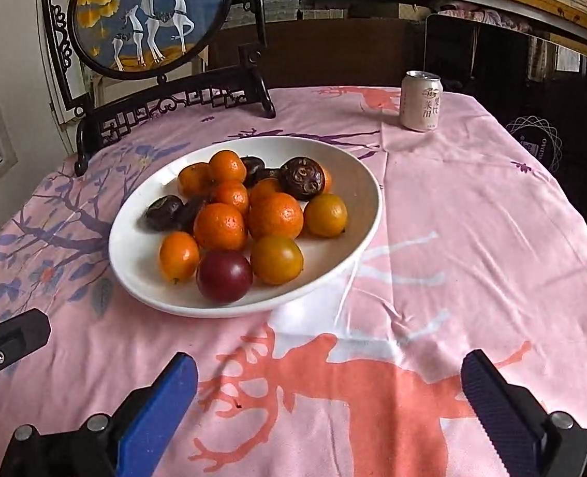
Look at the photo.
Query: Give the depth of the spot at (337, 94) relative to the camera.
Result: 24.0in
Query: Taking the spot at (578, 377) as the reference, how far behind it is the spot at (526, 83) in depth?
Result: 62.4in
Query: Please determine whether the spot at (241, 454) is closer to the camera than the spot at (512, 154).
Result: Yes
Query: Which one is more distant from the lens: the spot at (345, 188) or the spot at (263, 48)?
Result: The spot at (263, 48)
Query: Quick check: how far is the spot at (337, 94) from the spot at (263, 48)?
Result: 7.2in
